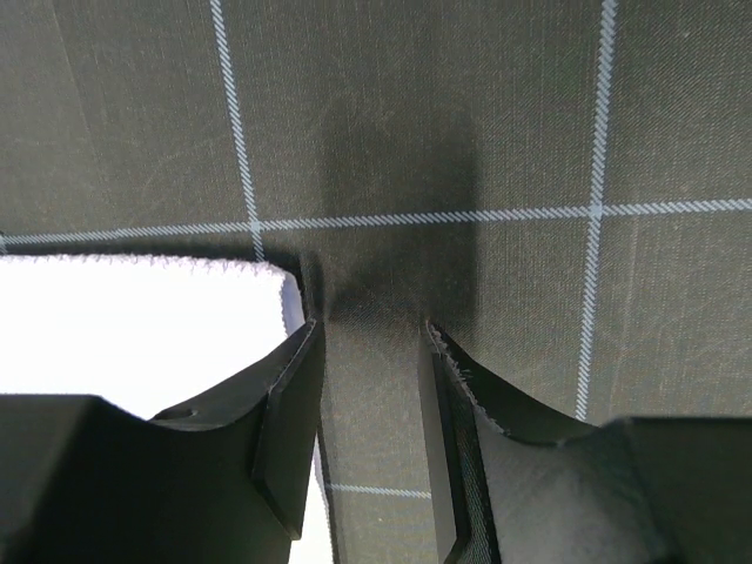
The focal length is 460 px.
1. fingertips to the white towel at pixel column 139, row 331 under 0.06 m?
nope
